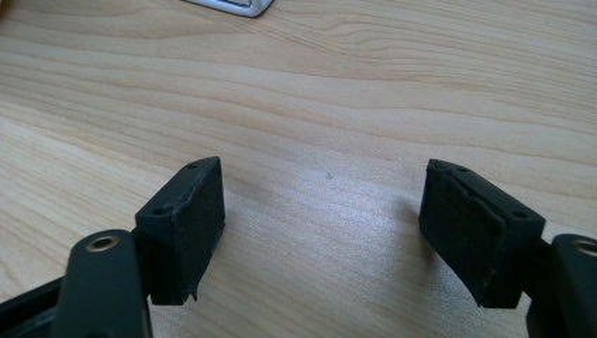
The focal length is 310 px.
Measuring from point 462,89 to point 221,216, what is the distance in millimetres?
116

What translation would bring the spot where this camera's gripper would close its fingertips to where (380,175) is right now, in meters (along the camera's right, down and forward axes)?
(0.022, -0.004, 0.002)

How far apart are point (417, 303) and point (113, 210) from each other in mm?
106

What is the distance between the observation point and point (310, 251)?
101 mm

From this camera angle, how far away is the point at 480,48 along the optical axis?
0.485 feet

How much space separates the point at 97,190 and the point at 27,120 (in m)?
0.05

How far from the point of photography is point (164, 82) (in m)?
0.14

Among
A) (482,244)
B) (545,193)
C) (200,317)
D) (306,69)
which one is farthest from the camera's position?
(306,69)

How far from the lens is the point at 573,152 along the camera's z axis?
0.393 ft

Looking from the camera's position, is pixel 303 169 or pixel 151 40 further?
pixel 151 40

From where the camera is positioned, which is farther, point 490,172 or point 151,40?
point 151,40

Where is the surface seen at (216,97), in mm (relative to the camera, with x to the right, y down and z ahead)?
(-35, -31, 132)

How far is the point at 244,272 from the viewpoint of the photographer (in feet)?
0.32

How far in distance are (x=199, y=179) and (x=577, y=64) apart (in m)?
0.18

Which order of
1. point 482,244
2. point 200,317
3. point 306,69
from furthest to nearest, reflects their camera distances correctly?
point 306,69 > point 200,317 > point 482,244

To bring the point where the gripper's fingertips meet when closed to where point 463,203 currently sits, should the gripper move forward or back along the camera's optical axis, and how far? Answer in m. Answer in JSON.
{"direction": "back", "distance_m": 0.040}

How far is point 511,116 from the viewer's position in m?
0.13

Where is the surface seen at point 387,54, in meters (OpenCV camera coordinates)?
(0.043, -0.055, 0.145)

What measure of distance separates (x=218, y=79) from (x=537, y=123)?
0.450 ft

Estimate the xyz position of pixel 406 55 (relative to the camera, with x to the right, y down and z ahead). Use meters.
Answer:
(0.051, -0.054, 0.145)

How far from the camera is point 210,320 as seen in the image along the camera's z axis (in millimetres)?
91

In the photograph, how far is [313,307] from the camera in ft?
0.30

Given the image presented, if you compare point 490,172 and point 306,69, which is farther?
point 306,69

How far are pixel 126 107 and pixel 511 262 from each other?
0.14m

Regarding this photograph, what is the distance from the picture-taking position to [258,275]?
0.10 metres

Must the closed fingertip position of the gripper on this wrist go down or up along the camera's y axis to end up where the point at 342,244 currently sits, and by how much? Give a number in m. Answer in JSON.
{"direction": "down", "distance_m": 0.019}

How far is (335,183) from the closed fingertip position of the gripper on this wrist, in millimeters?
5
